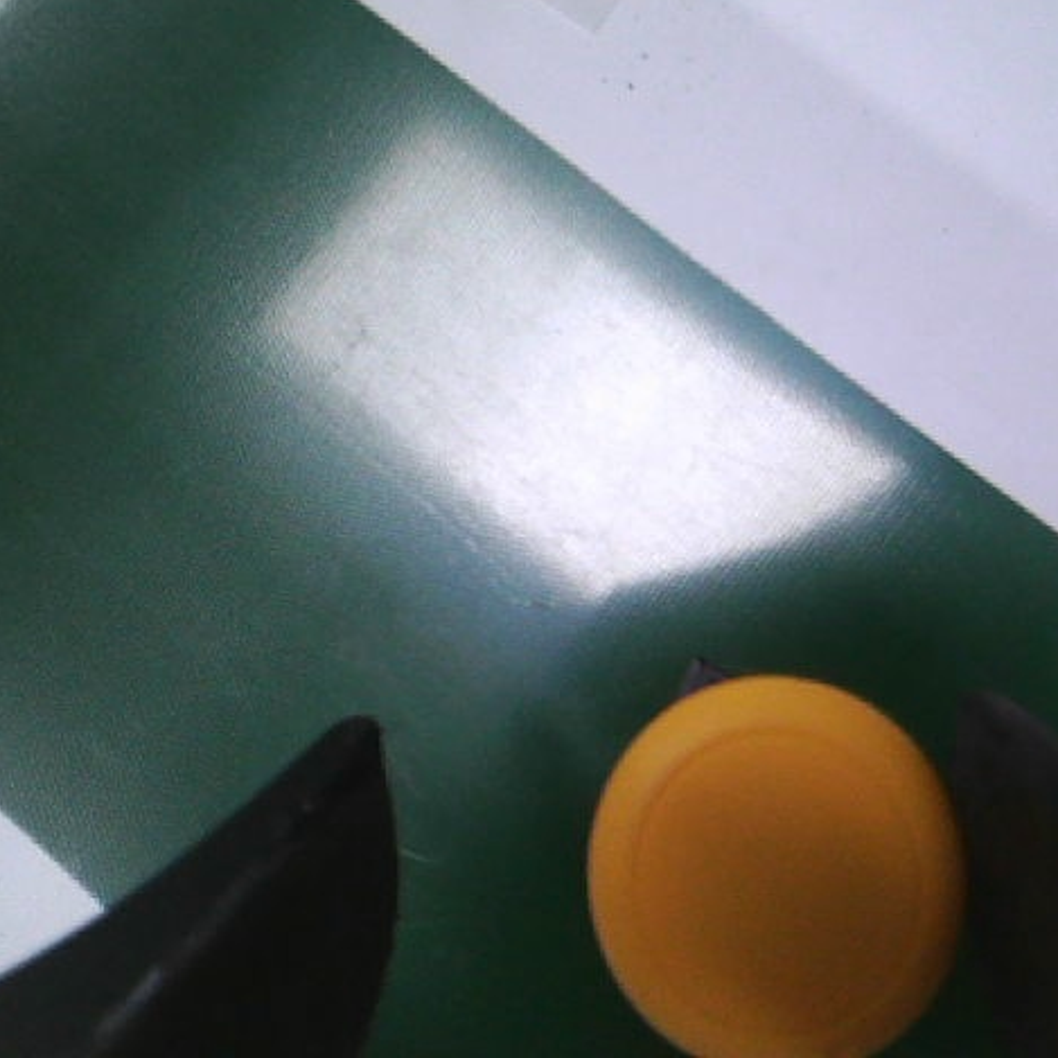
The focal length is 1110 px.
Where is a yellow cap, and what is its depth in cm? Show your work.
Location: (777, 862)
Opposite edges: (587, 866), (962, 866)
Size in pixels = 962 - 587 = 375 px
Real size ≈ 3.7 cm
Depth = focal length × real size / size in pixels = 1110 × 3.7 / 375 = 11.0 cm
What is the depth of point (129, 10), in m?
0.210
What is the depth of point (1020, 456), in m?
0.259
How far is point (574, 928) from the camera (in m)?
0.183
